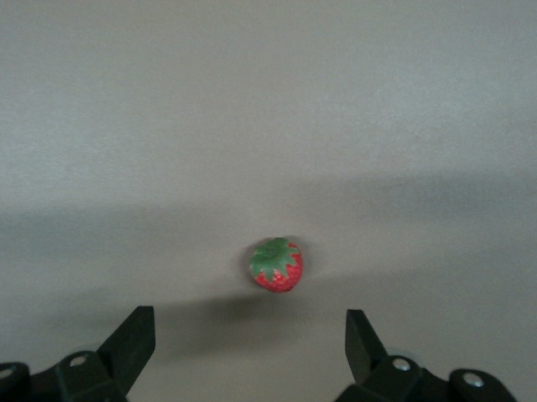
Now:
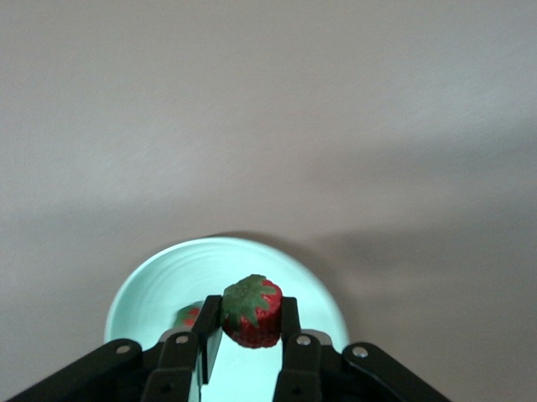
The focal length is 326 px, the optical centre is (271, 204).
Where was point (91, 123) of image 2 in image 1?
out of view
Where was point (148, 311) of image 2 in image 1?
out of view
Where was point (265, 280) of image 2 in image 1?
moved
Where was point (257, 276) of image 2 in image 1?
moved
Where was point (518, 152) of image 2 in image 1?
[105, 89]
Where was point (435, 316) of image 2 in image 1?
[7, 300]
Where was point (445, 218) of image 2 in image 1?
[15, 167]
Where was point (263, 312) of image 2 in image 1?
moved
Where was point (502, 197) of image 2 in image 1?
[87, 145]
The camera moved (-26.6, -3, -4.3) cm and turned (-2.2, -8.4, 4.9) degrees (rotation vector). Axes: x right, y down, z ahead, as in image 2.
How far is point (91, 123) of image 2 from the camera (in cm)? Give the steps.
Match in image 1: out of view, so can't triangulate
Estimated depth ≈ 27.5 cm
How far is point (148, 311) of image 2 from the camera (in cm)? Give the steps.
Match in image 1: out of view, so can't triangulate
Estimated depth ≈ 28.4 cm
